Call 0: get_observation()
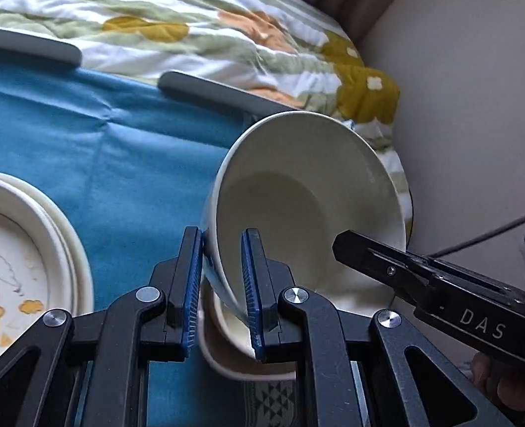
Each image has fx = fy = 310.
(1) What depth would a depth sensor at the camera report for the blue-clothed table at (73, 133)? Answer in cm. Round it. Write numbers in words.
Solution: twenty-six centimetres
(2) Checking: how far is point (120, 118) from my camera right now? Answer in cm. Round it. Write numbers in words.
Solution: twenty-nine centimetres
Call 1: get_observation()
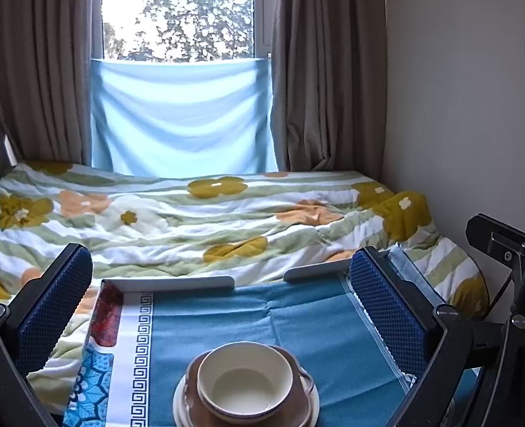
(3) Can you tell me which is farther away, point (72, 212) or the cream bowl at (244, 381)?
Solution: point (72, 212)
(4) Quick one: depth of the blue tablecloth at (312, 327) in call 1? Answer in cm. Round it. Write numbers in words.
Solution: fifty-one centimetres
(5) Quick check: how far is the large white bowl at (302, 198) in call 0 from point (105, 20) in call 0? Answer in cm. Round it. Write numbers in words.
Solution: seventy-one centimetres
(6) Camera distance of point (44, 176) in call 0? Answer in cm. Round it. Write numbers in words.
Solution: twenty-two centimetres
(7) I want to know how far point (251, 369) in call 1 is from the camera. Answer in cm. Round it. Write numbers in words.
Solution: thirty-six centimetres
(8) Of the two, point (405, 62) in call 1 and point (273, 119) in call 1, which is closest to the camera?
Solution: point (405, 62) in call 1
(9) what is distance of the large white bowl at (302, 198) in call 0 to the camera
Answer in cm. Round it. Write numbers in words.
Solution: sixteen centimetres
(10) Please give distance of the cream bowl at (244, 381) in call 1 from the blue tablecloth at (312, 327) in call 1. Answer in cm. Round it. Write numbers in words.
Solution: nineteen centimetres
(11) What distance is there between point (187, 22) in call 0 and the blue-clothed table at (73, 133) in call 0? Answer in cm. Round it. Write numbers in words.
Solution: fifty-nine centimetres
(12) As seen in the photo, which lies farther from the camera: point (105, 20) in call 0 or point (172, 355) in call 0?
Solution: point (105, 20) in call 0
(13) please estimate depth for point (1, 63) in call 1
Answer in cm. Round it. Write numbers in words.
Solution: ninety-one centimetres
